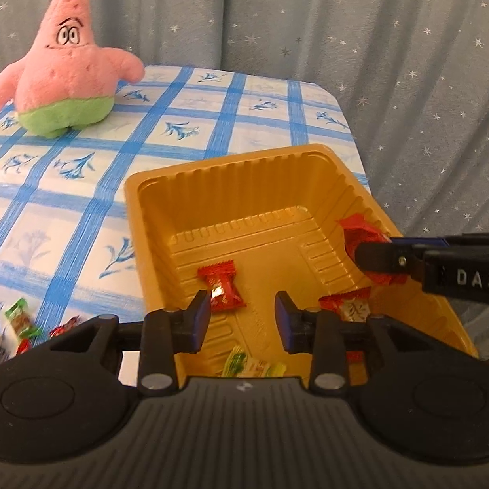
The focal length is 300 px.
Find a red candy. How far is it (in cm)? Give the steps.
Pixel: (222, 285)
Opposite edges: (214, 264), (227, 310)
Span in pixels = sqrt((227 - 214)^2 + (310 - 264)^2) = 48 px
Actual span ≈ 4.2 cm
Distance = focal length * actual span / span in pixels = 300 * 4.2 / 48 = 26.2 cm
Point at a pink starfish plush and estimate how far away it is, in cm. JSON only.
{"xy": [66, 66], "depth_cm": 29.8}
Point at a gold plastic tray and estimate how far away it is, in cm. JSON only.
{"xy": [236, 173], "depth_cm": 27.8}
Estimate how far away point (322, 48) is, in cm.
57.2
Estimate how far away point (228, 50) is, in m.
0.625
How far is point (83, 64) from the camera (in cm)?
31.5
